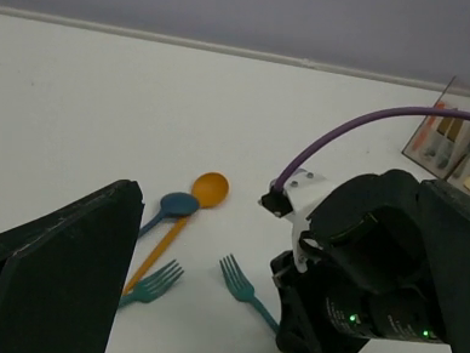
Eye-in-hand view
Input: How close are the fingertips to the orange-bowled spoon at column 211, row 186, distance-wise? No need to be exact.
Output: around 16 inches
Input: Measure the sideways offset of the blue spoon at column 178, row 204 from the jaws. No need to be exact.
Output: left by 5 inches
Input: How far should I advance the hand so its fingertips are level with the blue spoon at column 178, row 204? No need to be exact.
Output: around 7 inches
